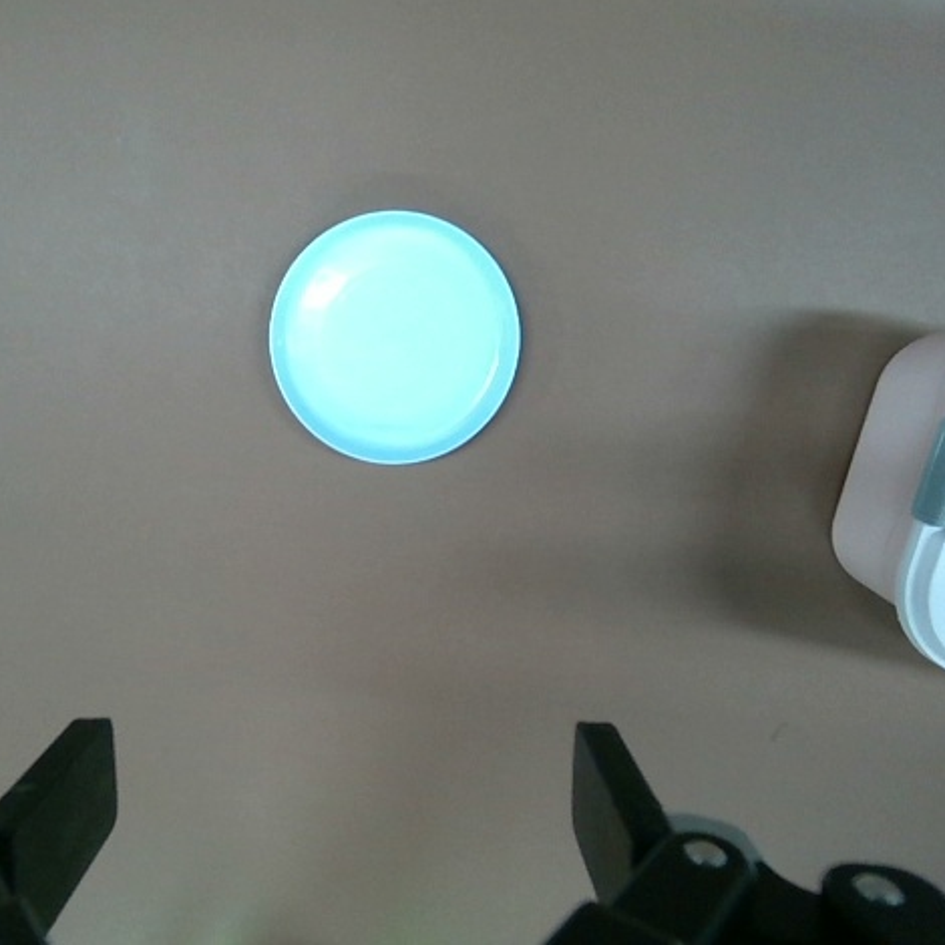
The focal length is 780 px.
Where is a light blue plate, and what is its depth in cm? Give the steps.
Location: (393, 322)
Endpoints: (395, 212), (395, 463)
Size in the image = 463 − 212 = 251 px
Actual size ≈ 18.4 cm
Depth = focal length × actual size / size in the image = 780 × 18.4 / 251 = 57.2 cm
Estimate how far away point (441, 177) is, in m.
0.57
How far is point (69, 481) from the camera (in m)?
0.62
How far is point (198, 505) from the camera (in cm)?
61.9
